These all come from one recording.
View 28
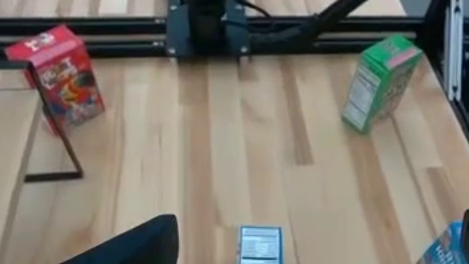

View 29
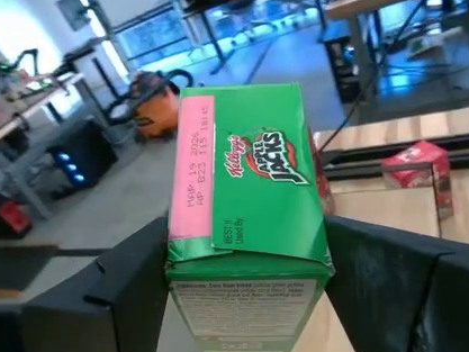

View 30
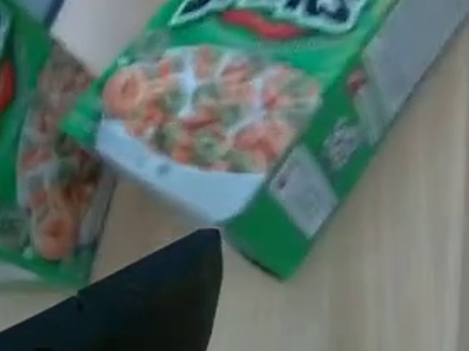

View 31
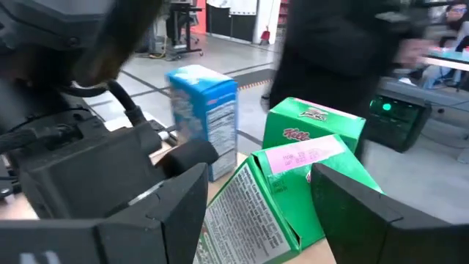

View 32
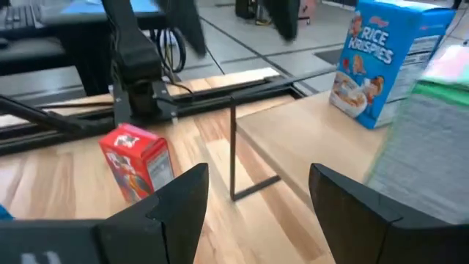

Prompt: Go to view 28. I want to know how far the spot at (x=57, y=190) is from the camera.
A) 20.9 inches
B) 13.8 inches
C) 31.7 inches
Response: A)

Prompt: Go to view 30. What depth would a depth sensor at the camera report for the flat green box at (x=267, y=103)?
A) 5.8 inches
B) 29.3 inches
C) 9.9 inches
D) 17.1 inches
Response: A)

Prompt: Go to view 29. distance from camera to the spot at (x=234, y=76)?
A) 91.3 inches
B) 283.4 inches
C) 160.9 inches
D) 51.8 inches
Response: C)

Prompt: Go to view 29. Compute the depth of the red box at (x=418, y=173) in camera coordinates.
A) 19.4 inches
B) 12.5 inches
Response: A)

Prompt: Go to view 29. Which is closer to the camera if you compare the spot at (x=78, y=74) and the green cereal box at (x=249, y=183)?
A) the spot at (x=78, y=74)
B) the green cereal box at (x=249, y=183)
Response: B)

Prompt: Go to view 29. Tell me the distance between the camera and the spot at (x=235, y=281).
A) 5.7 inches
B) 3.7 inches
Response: B)

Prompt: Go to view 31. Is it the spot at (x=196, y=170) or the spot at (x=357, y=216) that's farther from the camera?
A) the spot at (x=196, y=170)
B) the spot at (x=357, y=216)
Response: A)

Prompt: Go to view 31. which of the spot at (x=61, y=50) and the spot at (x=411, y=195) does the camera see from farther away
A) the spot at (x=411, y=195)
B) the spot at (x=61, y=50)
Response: A)

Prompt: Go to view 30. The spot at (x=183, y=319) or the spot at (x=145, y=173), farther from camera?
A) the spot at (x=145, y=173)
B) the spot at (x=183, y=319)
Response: A)

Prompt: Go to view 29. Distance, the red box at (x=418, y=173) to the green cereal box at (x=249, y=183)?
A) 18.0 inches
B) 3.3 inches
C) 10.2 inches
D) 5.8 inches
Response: A)

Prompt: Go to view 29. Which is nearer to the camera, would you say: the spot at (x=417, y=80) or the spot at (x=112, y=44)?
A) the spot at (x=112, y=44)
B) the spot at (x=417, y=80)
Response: B)

